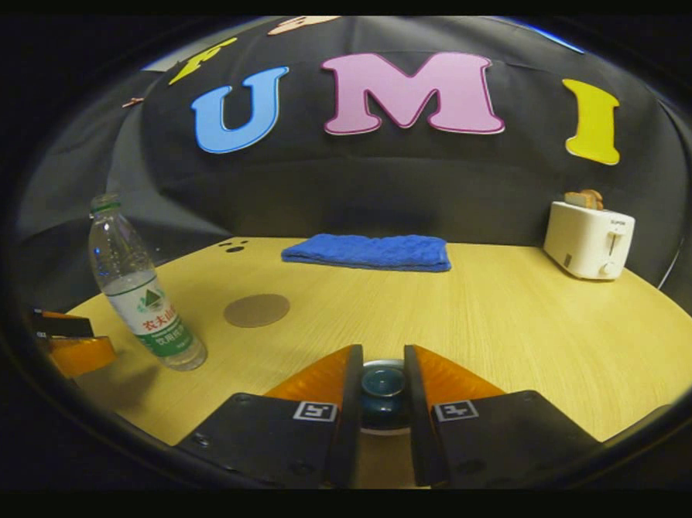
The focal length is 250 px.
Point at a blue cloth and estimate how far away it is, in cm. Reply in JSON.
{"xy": [366, 251], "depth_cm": 54.6}
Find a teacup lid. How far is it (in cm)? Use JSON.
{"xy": [383, 381], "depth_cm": 10.9}
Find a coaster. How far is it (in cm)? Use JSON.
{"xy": [256, 311], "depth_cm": 33.3}
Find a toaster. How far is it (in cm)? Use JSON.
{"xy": [587, 239], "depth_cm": 34.9}
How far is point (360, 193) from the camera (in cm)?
58.1
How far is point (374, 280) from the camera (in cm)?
44.6
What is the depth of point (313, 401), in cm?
7.9
